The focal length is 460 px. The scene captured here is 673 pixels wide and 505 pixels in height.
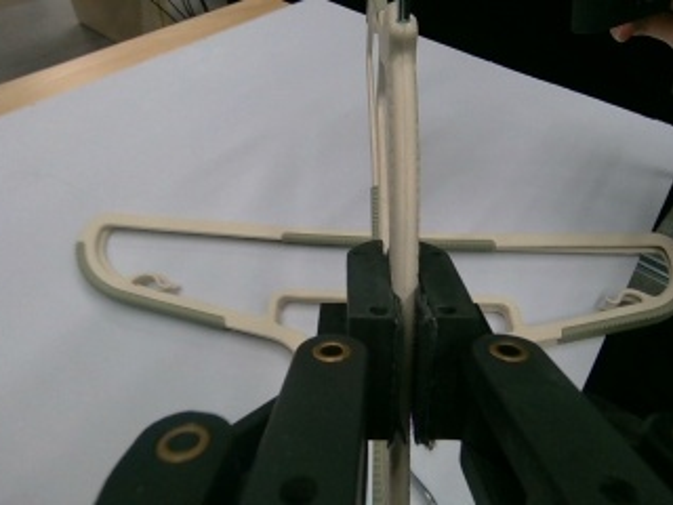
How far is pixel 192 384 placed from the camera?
0.250 meters

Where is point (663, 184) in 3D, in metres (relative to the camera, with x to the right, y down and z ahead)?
(0.284, -0.059, 0.387)

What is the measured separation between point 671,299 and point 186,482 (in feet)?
1.079

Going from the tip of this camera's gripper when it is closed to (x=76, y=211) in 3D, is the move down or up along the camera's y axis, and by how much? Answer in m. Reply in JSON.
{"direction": "up", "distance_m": 0.037}

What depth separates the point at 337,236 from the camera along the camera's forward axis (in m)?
0.322

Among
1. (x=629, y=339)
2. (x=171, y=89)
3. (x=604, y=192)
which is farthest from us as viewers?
(x=171, y=89)

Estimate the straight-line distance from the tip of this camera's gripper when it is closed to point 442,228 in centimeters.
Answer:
23.9

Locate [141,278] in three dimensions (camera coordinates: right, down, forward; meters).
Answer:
(-0.124, 0.017, 0.293)

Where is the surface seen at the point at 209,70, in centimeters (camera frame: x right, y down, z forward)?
(-13.3, -19.1, 48.0)

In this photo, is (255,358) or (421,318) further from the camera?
(255,358)

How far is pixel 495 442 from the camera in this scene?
0.066m

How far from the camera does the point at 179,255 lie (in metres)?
0.311

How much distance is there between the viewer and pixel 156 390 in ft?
0.810

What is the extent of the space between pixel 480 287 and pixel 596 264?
0.304ft

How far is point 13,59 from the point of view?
1.646 metres

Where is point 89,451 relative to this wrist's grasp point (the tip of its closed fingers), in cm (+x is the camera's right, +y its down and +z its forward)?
(-13.3, 9.0, 11.1)

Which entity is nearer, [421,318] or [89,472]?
[421,318]

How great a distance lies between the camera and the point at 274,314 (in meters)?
0.278

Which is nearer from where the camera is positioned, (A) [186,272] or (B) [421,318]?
(B) [421,318]

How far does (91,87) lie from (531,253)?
0.430m

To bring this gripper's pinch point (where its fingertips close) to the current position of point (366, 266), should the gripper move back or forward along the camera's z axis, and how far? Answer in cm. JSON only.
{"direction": "back", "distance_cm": 1.8}

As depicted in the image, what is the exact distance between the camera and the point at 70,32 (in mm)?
1807

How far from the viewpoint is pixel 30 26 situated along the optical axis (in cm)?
182.4

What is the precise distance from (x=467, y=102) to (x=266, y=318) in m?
0.322

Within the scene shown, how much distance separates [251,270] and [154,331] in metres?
0.071

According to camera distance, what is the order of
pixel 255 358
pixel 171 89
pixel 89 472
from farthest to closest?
pixel 171 89, pixel 255 358, pixel 89 472
